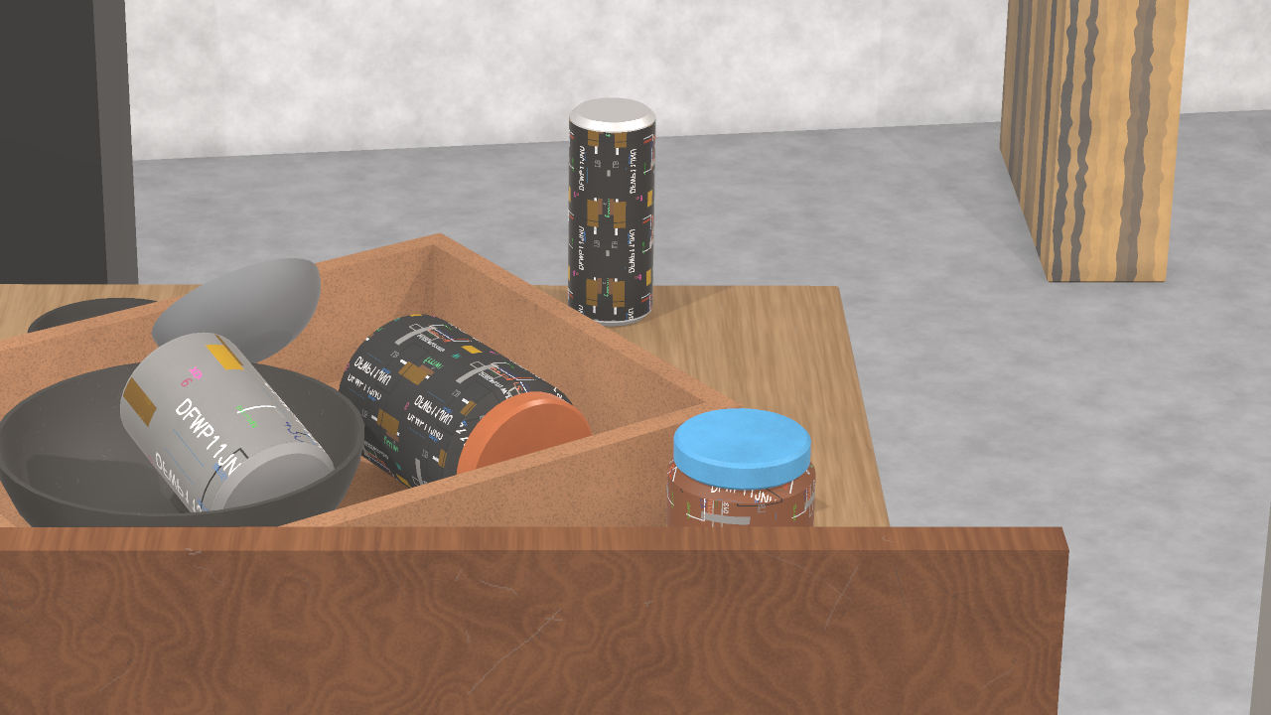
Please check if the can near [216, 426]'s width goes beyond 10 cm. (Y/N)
N

